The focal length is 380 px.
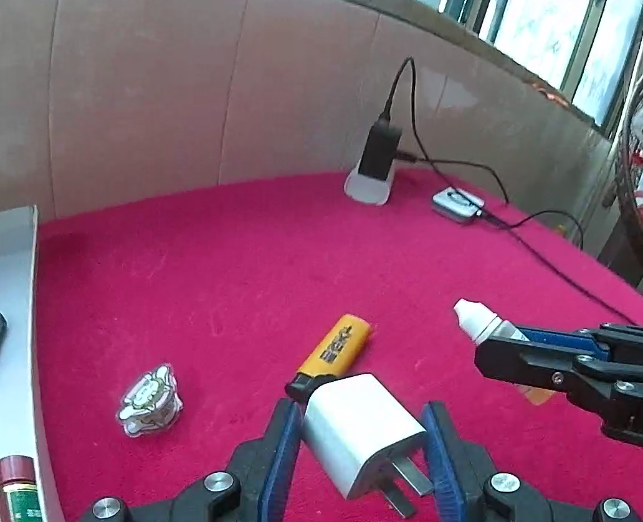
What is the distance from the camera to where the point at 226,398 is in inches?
7.89

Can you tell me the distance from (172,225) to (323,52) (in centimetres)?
28.0

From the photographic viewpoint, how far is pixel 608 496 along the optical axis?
16.6 centimetres

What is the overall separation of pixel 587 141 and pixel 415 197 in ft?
4.67

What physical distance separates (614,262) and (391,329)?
2.06m

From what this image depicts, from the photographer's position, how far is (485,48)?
2.234 feet

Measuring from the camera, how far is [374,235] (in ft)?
1.33

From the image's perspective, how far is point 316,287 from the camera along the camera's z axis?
0.31 metres

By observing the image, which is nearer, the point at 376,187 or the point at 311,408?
the point at 311,408

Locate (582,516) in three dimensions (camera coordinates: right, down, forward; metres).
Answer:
(0.056, 0.053, 0.054)

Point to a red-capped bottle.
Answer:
(20, 504)

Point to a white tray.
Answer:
[11,286]

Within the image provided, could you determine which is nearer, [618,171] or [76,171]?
[76,171]

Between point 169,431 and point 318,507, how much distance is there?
0.282 ft

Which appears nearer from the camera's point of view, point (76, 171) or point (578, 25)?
point (76, 171)

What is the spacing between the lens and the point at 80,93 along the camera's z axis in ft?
0.94

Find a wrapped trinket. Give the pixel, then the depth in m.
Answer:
[149,402], 0.171 m

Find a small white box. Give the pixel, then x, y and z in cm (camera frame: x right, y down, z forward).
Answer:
(456, 204), at (18.2, -8.2, 50.1)

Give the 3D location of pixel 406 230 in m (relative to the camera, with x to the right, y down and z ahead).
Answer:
(0.096, -0.036, 0.431)

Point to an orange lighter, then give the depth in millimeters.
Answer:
[333,352], 229 millimeters

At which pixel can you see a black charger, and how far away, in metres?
(377, 165), 0.461 metres

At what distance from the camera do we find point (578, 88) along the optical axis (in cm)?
122.6

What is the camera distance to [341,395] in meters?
0.11
